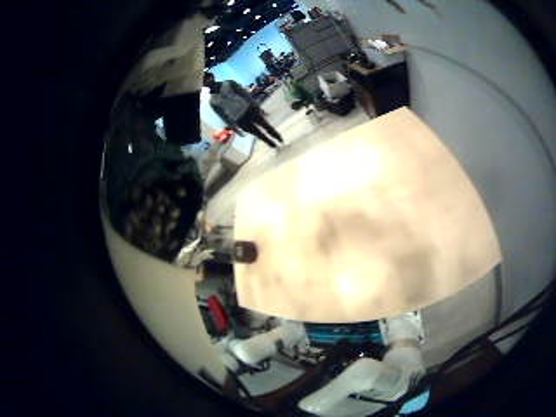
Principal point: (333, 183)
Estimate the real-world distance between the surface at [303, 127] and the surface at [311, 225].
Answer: 203.9 cm
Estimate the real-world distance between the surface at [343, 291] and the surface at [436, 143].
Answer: 63.6 cm
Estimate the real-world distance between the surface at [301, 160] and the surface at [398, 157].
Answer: 47.1 cm
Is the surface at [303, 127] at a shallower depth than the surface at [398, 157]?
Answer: no
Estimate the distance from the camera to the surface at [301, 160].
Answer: 67.4 cm
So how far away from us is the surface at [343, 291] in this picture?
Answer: 34.9 cm
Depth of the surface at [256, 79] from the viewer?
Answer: 414.2 cm
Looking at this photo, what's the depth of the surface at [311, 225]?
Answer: 49.5 cm
